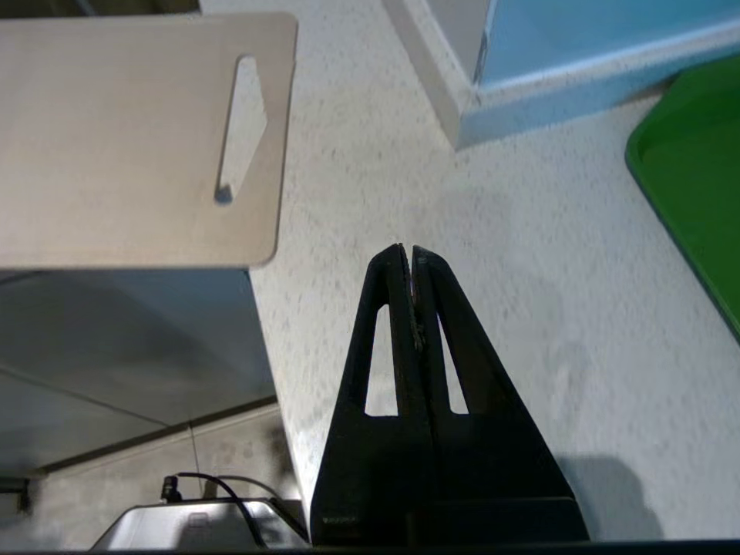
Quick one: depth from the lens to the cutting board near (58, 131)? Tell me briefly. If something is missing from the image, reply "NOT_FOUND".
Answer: About 40.2 cm from the camera.
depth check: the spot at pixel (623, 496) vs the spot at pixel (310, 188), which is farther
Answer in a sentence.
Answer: It would be the spot at pixel (310, 188).
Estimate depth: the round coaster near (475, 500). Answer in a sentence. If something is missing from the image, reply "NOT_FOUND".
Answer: NOT_FOUND
